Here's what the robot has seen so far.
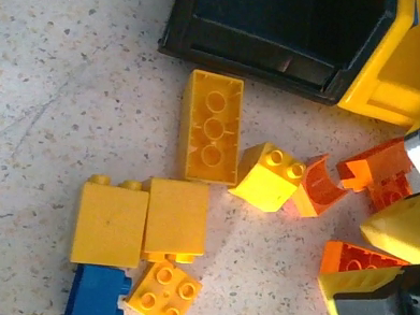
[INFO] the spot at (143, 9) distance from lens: 264 millimetres
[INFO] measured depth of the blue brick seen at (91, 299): 199 millimetres
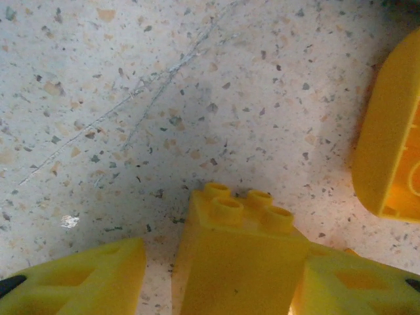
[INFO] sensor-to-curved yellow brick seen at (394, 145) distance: 82 millimetres
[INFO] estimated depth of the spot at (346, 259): 72 millimetres
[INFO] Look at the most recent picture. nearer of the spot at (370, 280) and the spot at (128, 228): the spot at (370, 280)
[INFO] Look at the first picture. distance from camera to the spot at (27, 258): 221 millimetres
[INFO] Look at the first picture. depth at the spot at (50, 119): 236 millimetres
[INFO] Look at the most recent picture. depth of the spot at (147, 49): 85 millimetres
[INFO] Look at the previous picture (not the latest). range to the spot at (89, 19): 251 millimetres
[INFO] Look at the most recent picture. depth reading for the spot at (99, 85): 84 millimetres
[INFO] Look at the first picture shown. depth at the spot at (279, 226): 276 millimetres
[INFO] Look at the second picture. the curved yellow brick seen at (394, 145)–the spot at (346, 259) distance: 40 millimetres
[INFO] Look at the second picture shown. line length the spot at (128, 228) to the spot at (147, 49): 64 millimetres
